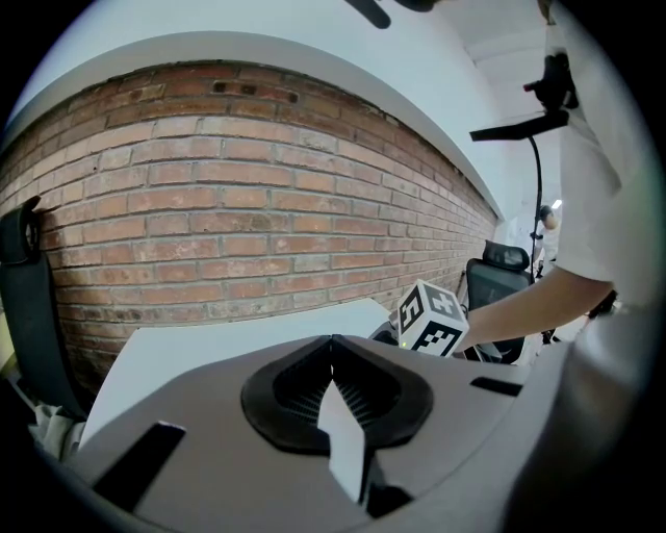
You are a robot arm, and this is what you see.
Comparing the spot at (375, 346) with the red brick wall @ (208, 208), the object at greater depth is the red brick wall @ (208, 208).
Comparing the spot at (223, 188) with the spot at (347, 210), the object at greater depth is the spot at (347, 210).
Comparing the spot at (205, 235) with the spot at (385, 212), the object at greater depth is the spot at (385, 212).
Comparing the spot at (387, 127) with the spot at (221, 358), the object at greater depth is the spot at (387, 127).
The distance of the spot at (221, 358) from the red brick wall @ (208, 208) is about 345mm.
